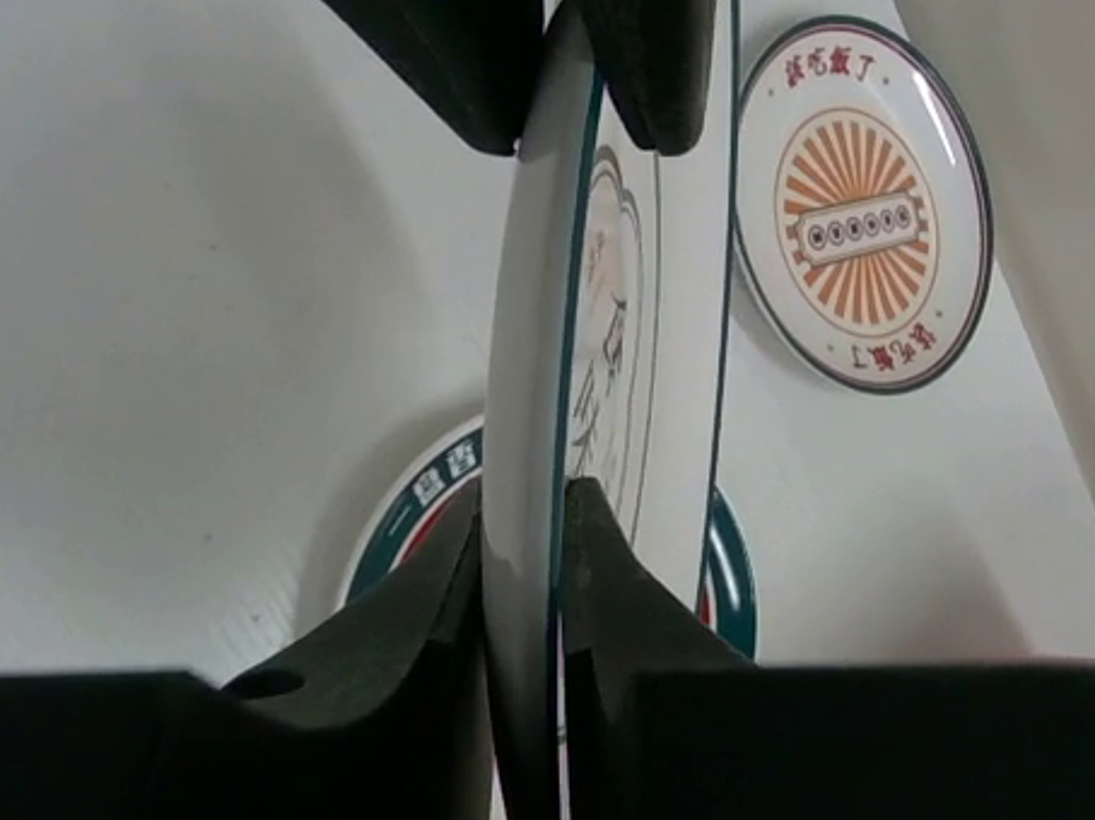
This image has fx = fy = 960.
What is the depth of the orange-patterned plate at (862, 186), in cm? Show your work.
Physical size ≈ 17.6 cm
Edges: (863, 20), (863, 389)
Apparent size = 389 - 20 = 369 px
Depth = focal length * physical size / apparent size = 960 * 17.6 / 369 = 45.8 cm
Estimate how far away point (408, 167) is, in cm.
34.1
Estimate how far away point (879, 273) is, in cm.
46.1
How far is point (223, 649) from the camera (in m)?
0.298
